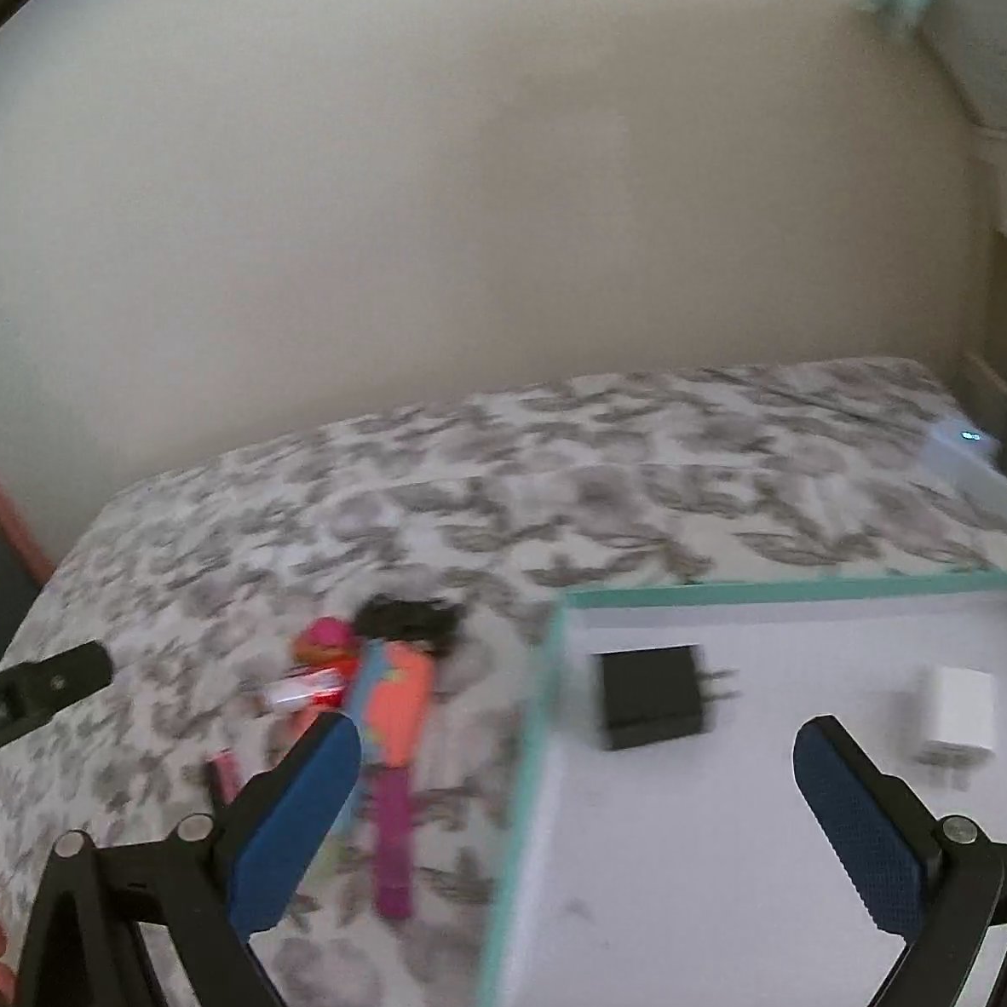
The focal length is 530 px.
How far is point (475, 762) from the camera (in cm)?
25.6
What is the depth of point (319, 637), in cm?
29.6
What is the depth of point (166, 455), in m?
0.68
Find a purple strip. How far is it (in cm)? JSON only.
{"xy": [394, 841], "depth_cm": 22.3}
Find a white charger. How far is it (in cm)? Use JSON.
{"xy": [958, 715], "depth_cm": 18.4}
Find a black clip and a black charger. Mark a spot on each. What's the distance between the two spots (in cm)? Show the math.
Black clip: pixel (411, 619), depth ≈ 30.2 cm
Black charger: pixel (653, 698), depth ≈ 23.0 cm
Difference across the image ≈ 13.6 cm
Depth difference = 30.2 - 23.0 = 7.2 cm
Straight-line distance = √(difference across the image² + depth difference²) = √(13.6² + 7.2²) = 15.4 cm
